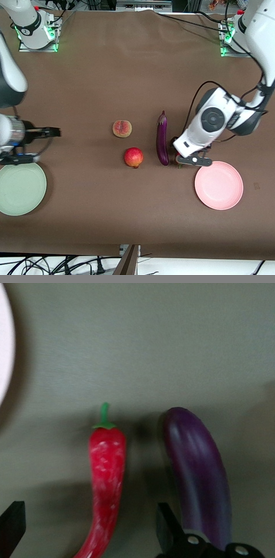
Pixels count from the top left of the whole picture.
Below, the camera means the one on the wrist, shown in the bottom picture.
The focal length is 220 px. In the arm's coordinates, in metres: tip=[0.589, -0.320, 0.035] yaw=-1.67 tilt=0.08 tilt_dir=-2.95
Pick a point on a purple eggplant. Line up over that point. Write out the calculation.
Purple eggplant: at (198, 472)
Where the gripper would land: (92, 494)
Error right in the image ≈ 0.083 m
Error up in the image ≈ 0.020 m
Image right, in the arm's axes = (cos(yaw), sin(yaw)) = (cos(-1.67), sin(-1.67)) = (-0.099, -0.995)
Image up, in the arm's axes = (-sin(yaw), cos(yaw)) = (0.995, -0.099)
Move = error right · image right + error up · image up = 0.083 · (-0.099, -0.995) + 0.020 · (0.995, -0.099) = (0.012, -0.085) m
Target = tip + move = (0.589, -0.320) + (0.012, -0.085) = (0.601, -0.405) m
Distance to move = √(0.012² + (-0.085)²) = 0.086 m
Lined up before moving (within 0.02 m)? 0.086 ≥ 0.02, so no
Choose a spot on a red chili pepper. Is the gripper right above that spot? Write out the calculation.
Red chili pepper: at (107, 477)
Where the gripper would land: (92, 494)
Error right in the image ≈ 0.013 m
Error up in the image ≈ 0.016 m
Image right, in the arm's axes = (cos(yaw), sin(yaw)) = (cos(-1.67), sin(-1.67)) = (-0.099, -0.995)
Image up, in the arm's axes = (-sin(yaw), cos(yaw)) = (0.995, -0.099)
Move = error right · image right + error up · image up = 0.013 · (-0.099, -0.995) + 0.016 · (0.995, -0.099) = (0.015, -0.015) m
Target = tip + move = (0.589, -0.320) + (0.015, -0.015) = (0.604, -0.335) m
Distance to move = √(0.015² + (-0.015)²) = 0.021 m
Lined up (within 0.02 m)? 0.021 ≥ 0.02, so no
